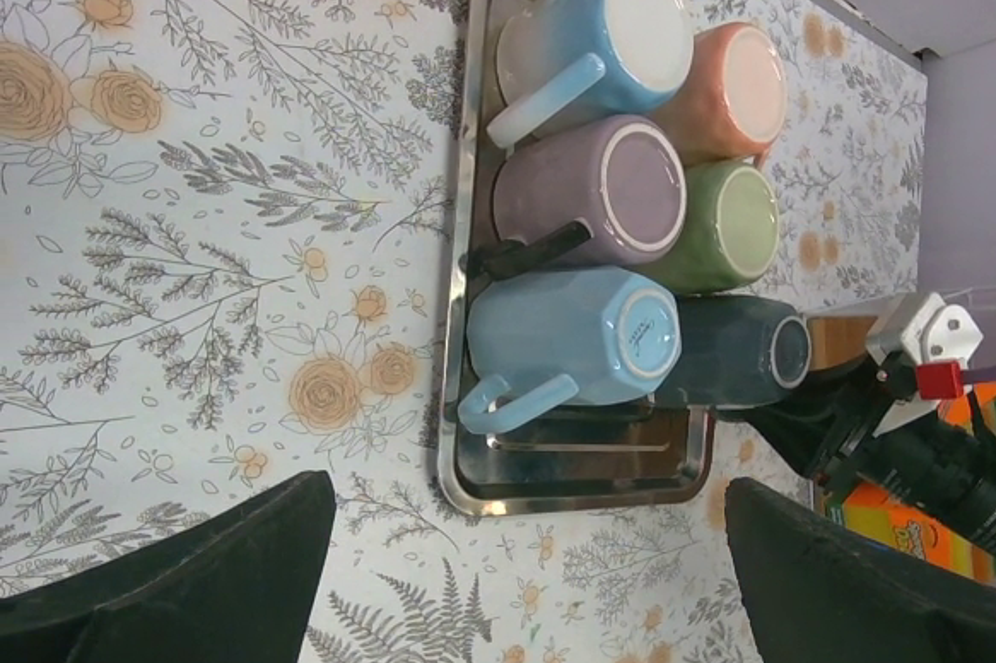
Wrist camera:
how much further does the gripper need to advance to be level with the mug located at <590, 55> 11.4 inches.
Should the end effector go left or right so it's aligned with the tray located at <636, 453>? Right.
What's the horizontal offset of the mug located at <590, 55> from the tool tip in this view? 1.2 inches right.
Tell me how far into the scene the tray sits, measured from the camera. 20.1 inches.
